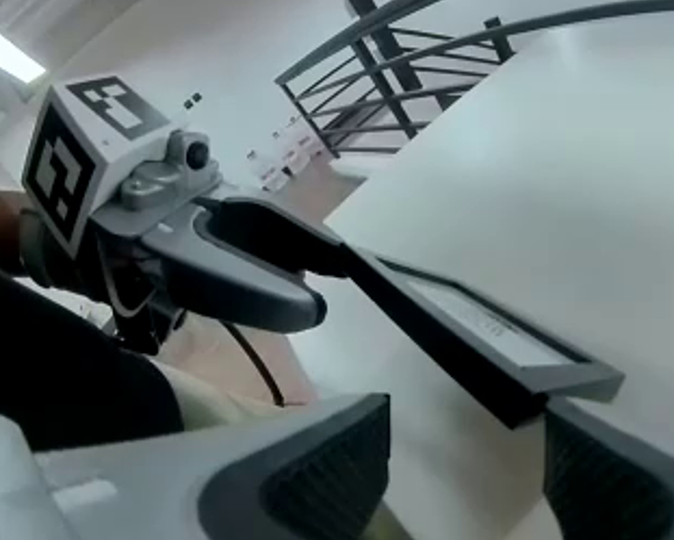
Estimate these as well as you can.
### Find out if the point at [382, 382] is farther than 51 centimetres from the camera
Options: No | Yes
No

### What is the depth value of the point at [508, 525]?
Options: 13.8 centimetres | 8.1 centimetres | 23.5 centimetres | 39.9 centimetres
13.8 centimetres

### Looking at this photo, what's the depth of the point at [172, 191]?
Options: 20.9 centimetres | 98.7 centimetres | 45.4 centimetres
20.9 centimetres

### Say how much deeper the point at [521, 53] sits than the point at [423, 369].
Options: 19.6 centimetres | 27.5 centimetres | 10.0 centimetres | 14.0 centimetres
27.5 centimetres

### Range to the point at [503, 536]?
Options: 13.6 centimetres | 7.4 centimetres
13.6 centimetres

### Is the point at [495, 421] at less than 40 centimetres from the camera?
Options: No | Yes
Yes

### Using depth, how far is the point at [423, 369] from the point at [495, 421]?
Options: 19.6 centimetres | 7.1 centimetres | 11.8 centimetres
7.1 centimetres

### The point at [172, 191] is how far from the point at [382, 382]?
Options: 42.6 centimetres | 20.0 centimetres
20.0 centimetres

